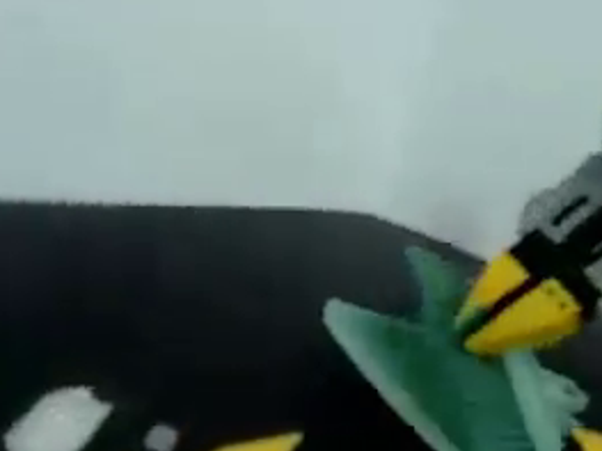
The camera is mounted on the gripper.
Prompt: Which is further off, the spot at (131, 19) or the green dustpan at pixel (449, 372)?
Response: The spot at (131, 19).

Prompt: The spot at (591, 204) from the green dustpan at pixel (449, 372), distance?
Response: About 11.2cm.

Prompt: the depth at the spot at (507, 21)?
Response: About 67.3cm.

